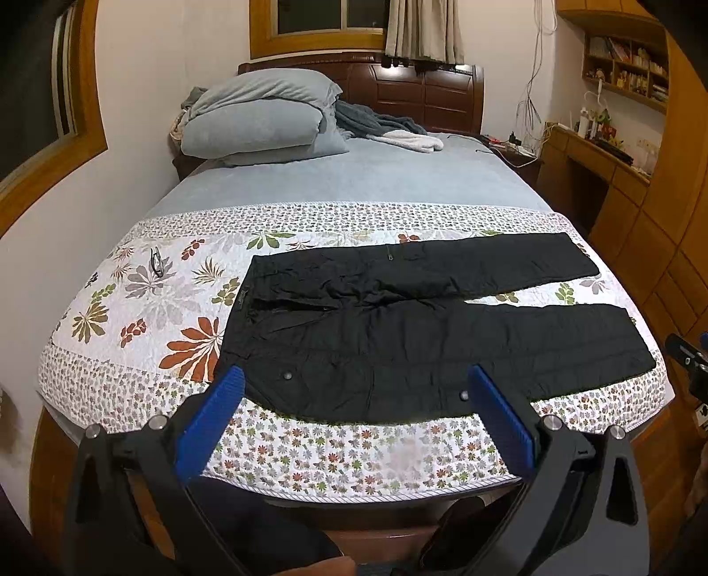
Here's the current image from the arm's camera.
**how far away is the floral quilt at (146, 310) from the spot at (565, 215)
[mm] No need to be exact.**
around 2671 millimetres

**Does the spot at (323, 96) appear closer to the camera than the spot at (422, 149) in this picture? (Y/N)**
Y

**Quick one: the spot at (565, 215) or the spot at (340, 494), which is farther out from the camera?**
the spot at (565, 215)

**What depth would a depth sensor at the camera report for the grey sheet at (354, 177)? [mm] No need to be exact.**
around 1000 millimetres

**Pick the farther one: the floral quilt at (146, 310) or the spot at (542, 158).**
the spot at (542, 158)

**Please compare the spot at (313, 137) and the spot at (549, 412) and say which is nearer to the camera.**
the spot at (549, 412)

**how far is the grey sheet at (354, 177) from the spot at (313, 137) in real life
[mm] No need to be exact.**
around 326 millimetres

